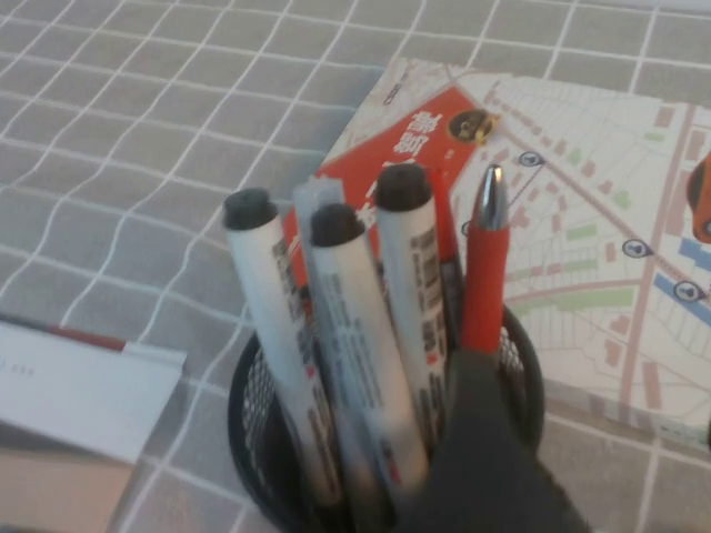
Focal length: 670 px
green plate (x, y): not found
